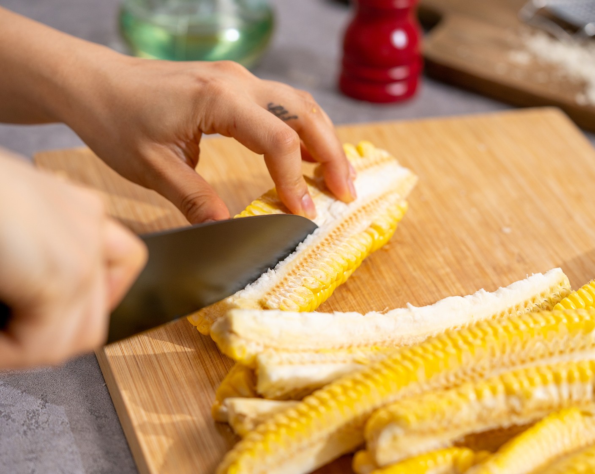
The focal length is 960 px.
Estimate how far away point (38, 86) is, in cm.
54.6
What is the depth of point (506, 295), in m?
0.487
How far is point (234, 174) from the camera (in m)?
0.615
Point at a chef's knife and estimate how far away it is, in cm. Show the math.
Location: (204, 268)
Endpoints: (109, 321), (304, 217)
Span in the image = sqrt((304 - 109)^2 + (321 - 217)^2) = 221 px
Physical span ≈ 10.5 cm
Depth = focal length * physical span / span in the image = 960 * 10.5 / 221 = 45.6 cm
